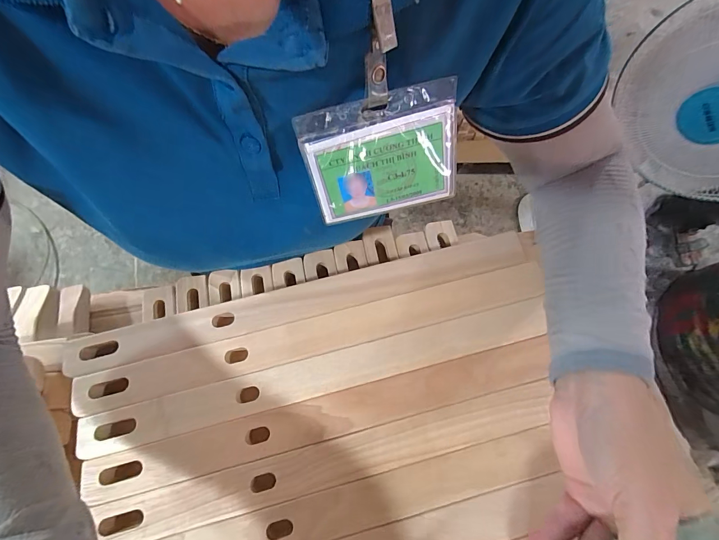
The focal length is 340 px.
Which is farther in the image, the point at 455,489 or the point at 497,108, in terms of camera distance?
the point at 455,489

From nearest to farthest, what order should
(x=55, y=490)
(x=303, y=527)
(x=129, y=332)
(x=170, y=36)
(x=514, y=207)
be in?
(x=170, y=36), (x=55, y=490), (x=303, y=527), (x=129, y=332), (x=514, y=207)

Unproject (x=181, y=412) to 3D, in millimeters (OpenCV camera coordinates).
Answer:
(-149, 119, 286)

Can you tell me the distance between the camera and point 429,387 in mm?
290

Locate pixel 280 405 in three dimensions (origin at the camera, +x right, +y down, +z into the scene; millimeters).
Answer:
(-66, 113, 285)

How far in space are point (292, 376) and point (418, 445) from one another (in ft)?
0.39

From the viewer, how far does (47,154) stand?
17.2 centimetres

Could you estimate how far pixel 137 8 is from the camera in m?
0.14

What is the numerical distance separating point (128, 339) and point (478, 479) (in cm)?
31.8

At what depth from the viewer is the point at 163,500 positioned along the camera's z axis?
26.5 cm

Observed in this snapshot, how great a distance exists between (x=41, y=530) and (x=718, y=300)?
159.0 cm

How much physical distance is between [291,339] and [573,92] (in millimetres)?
280

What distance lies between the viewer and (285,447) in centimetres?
27.7

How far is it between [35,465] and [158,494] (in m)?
0.11

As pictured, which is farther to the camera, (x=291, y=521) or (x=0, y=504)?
(x=291, y=521)

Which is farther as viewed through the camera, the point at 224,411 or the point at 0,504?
the point at 224,411

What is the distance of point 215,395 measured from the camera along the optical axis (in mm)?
289

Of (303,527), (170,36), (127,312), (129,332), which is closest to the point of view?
(170,36)

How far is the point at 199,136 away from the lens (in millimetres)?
202

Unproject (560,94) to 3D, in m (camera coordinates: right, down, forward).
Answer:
(0.130, -0.114, 0.222)

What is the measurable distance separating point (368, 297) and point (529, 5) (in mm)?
228

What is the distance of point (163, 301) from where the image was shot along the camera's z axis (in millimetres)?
354

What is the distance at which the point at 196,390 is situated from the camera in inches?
11.49
